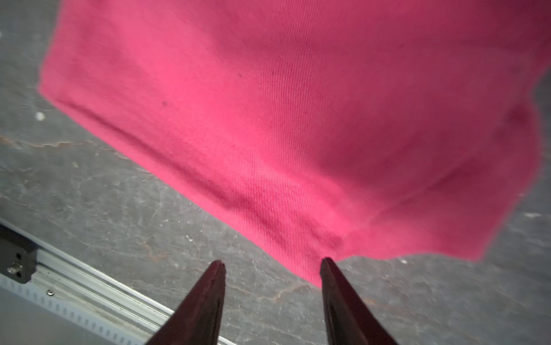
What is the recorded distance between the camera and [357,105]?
12.2 centimetres

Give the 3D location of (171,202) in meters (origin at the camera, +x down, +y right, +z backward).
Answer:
(0.029, -0.094, -0.181)

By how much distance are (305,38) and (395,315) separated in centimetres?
25.0

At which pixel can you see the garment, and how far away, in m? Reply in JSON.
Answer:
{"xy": [298, 119], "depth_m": 0.126}

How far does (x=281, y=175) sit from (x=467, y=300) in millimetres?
209

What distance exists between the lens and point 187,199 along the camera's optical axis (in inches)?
6.99

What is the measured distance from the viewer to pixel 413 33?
0.105 meters

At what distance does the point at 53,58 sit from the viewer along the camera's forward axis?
5.63 inches

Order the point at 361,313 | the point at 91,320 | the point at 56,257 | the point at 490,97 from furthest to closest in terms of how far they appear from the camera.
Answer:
the point at 91,320 > the point at 56,257 > the point at 490,97 > the point at 361,313

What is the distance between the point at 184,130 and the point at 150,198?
3.17 inches

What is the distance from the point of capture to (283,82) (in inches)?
4.67

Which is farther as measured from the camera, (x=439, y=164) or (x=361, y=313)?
(x=439, y=164)

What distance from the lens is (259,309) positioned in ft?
0.714

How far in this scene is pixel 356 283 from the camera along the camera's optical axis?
0.188 m

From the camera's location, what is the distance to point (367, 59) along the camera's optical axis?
113 millimetres

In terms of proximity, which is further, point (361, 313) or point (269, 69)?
point (269, 69)

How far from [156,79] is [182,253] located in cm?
15.7

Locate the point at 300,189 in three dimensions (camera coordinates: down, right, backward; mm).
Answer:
(15, 22, -149)
